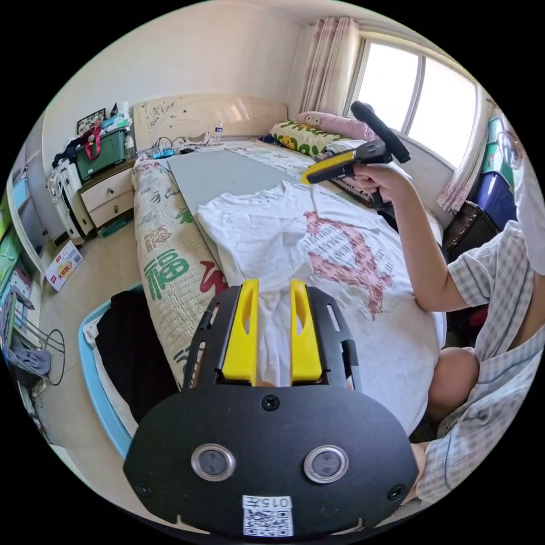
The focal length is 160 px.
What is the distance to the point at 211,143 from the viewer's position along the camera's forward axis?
1.068m

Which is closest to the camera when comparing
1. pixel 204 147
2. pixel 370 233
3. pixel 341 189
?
pixel 370 233

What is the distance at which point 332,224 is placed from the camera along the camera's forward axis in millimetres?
381

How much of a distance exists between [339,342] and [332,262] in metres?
0.238

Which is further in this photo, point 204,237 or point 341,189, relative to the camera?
point 341,189

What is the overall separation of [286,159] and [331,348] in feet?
3.694

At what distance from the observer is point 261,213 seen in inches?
14.57

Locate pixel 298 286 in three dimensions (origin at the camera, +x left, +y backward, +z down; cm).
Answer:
(-1.6, -11.1, 0.7)

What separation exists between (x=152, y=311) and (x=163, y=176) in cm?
72.0

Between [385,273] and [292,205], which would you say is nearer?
[385,273]

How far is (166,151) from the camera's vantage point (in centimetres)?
82.4

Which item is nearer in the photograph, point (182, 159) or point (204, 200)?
point (204, 200)

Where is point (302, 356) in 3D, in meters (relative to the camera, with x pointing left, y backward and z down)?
(-0.013, -0.067, 0.036)

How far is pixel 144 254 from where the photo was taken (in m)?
0.284

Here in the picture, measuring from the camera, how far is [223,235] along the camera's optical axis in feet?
0.998

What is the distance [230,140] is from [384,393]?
6.962ft

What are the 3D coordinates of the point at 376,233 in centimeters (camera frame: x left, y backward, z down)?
(-28.9, -39.1, -12.5)

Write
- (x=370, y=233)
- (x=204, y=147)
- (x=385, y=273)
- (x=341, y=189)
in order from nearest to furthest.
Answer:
(x=385, y=273) < (x=370, y=233) < (x=341, y=189) < (x=204, y=147)

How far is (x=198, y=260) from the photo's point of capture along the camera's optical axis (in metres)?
0.268

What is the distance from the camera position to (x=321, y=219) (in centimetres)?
38.8

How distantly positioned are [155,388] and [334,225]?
601mm

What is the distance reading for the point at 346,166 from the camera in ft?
0.629

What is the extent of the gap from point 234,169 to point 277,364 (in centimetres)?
74.6
